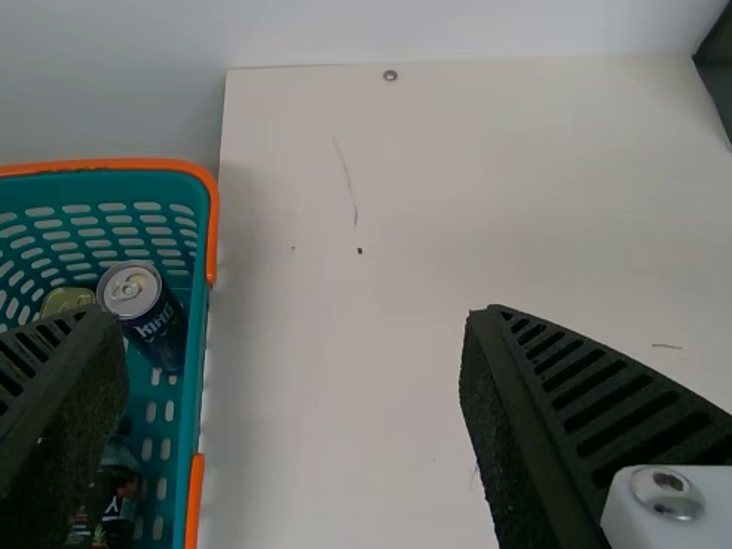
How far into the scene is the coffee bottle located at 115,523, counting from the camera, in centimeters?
Along the camera's viewing axis, the coffee bottle located at 115,523 is 47.9 cm out.
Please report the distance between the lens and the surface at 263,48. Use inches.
From where the picture was taken, the surface at 263,48 is about 22.6 in away.
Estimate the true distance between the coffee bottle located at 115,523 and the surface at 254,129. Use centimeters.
The straight-line distance between the coffee bottle located at 115,523 and the surface at 254,129 is 37.7 cm.
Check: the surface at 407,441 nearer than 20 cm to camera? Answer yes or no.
no
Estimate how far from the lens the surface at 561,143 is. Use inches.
The surface at 561,143 is at a depth of 22.0 in.
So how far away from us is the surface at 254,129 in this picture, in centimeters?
In this image, the depth of the surface at 254,129 is roughly 56.1 cm.
